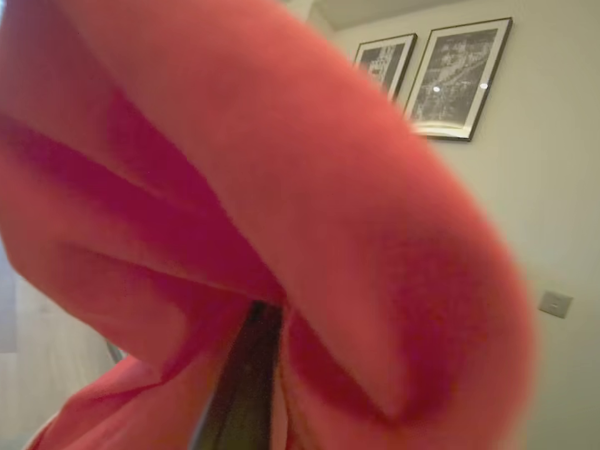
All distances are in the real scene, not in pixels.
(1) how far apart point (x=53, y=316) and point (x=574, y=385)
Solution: 2.02 m
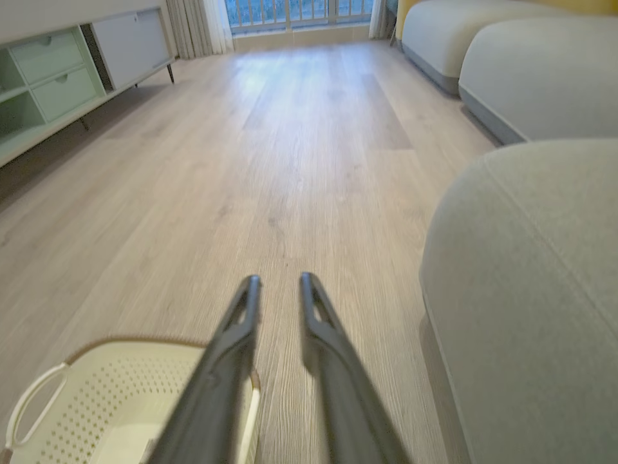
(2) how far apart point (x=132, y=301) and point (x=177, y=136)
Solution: 1.11 m
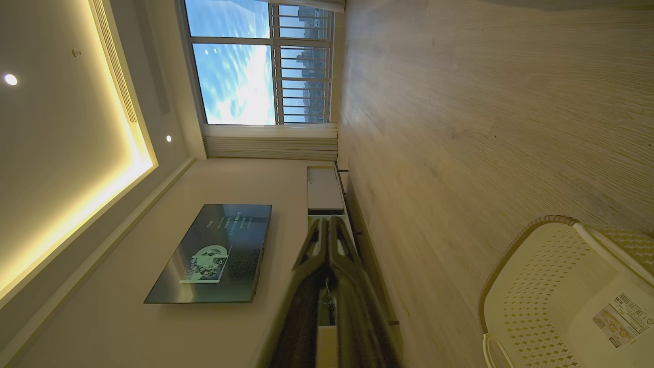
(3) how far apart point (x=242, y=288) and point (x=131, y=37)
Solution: 3.33 m
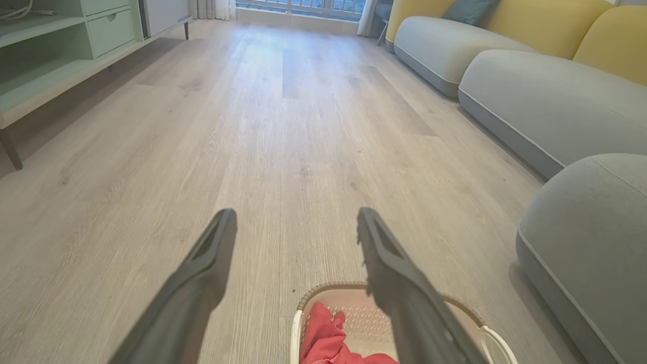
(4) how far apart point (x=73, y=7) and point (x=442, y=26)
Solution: 2.17 m
